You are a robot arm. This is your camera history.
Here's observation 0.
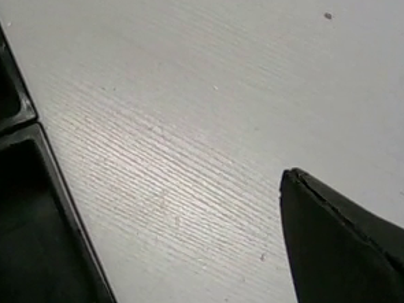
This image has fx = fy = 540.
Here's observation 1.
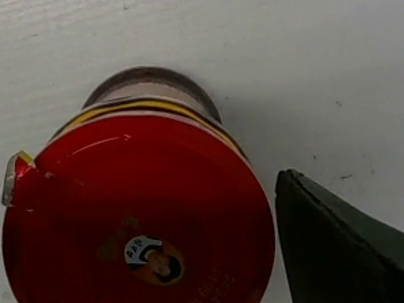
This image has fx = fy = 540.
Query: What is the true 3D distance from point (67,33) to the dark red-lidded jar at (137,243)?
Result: around 14.9 centimeters
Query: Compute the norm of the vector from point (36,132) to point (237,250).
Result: around 15.7 centimeters
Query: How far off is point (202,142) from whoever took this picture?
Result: around 12.1 centimeters
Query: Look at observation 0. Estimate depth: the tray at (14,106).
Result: around 30.7 centimeters
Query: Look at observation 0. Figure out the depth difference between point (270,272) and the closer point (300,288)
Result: around 24.7 centimeters
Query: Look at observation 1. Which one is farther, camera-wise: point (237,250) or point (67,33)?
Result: point (67,33)
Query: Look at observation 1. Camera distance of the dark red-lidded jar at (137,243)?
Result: around 12.4 centimeters
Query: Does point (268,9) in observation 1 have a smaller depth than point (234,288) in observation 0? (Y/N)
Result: Y
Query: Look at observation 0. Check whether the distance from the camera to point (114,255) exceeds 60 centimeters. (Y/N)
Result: N
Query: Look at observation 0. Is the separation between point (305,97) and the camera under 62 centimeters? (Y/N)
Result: Y
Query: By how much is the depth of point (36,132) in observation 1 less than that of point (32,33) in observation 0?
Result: 14.7 centimeters
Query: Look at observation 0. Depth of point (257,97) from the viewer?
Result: around 41.0 centimeters
